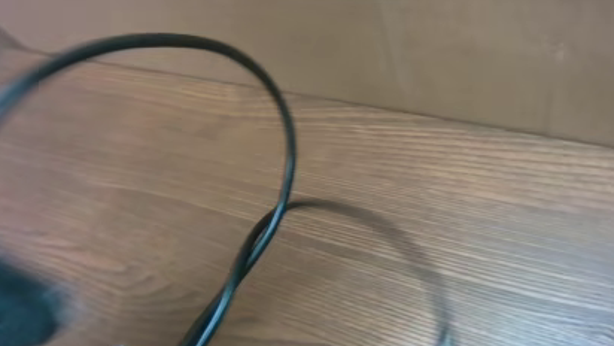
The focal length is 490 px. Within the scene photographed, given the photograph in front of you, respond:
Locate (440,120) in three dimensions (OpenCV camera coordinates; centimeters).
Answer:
(14.3, -5.7, 50.8)

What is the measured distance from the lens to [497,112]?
1.504 feet

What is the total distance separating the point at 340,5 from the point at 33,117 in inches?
21.90

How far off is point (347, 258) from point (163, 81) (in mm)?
390

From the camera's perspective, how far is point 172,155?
63.1 cm

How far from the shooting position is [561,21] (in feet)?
1.100

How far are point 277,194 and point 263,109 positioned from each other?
12.4 centimetres

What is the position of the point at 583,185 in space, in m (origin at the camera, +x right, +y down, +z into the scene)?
(0.256, 0.011, 0.418)

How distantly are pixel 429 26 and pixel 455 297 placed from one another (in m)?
0.236

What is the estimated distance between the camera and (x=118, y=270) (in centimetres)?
57.5

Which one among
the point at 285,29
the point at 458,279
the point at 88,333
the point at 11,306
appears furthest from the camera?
the point at 88,333

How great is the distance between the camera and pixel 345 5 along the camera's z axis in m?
0.425

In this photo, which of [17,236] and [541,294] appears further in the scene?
[17,236]

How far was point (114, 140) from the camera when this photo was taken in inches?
26.92

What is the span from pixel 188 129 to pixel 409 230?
324mm

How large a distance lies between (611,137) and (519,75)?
11.0 centimetres

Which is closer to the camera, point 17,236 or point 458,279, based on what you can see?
point 458,279

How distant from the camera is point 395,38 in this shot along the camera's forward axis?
43.3 centimetres

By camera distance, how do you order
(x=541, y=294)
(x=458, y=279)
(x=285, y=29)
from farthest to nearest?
1. (x=285, y=29)
2. (x=458, y=279)
3. (x=541, y=294)

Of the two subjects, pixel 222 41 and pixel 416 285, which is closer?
pixel 416 285

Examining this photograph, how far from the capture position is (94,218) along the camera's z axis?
2.060ft

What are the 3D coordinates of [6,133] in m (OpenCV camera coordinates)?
(-0.439, -0.056, 0.777)

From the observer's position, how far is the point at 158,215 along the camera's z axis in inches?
23.33
